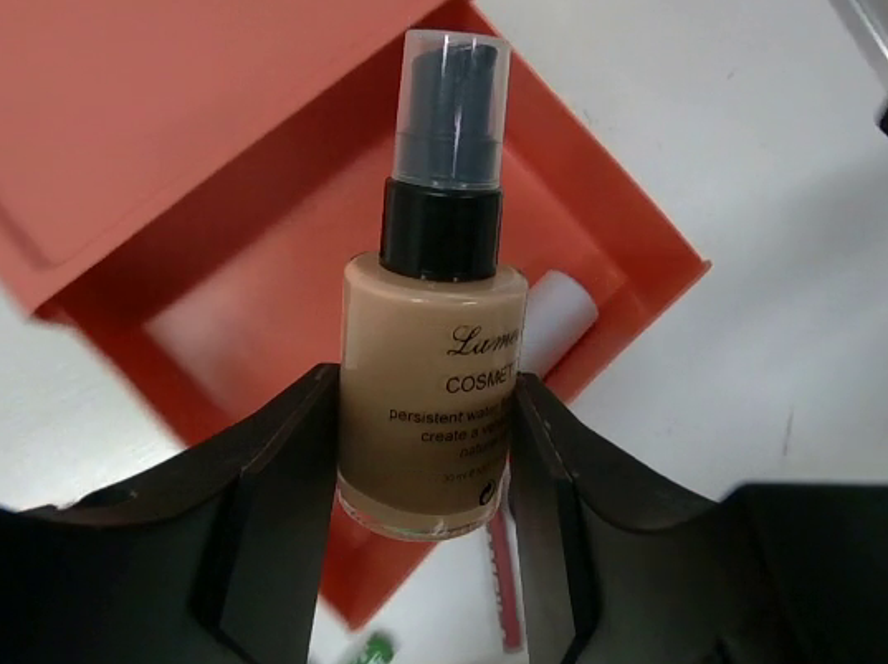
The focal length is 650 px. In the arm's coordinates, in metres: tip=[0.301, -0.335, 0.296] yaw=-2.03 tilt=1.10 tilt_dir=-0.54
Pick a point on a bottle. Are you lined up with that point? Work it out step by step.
Bottle: at (435, 306)
Going straight down, the gripper lands at: (423, 382)
Gap right in the image ≈ -0.002 m
Gap up in the image ≈ 0.010 m
Image right, in the arm's axes = (cos(yaw), sin(yaw)) = (cos(-2.03), sin(-2.03)) = (-0.443, -0.896)
Image up, in the arm's axes = (-sin(yaw), cos(yaw)) = (0.896, -0.443)
Move = gap right × image right + gap up × image up = -0.002 × (-0.443, -0.896) + 0.010 × (0.896, -0.443) = (0.010, -0.003) m
New position = tip + move = (0.301, -0.335) + (0.010, -0.003) = (0.311, -0.338) m
Length of the move = √(0.010² + (-0.003)²) = 0.010 m
Lined up (within 0.02 m)? 0.010 < 0.02, so yes
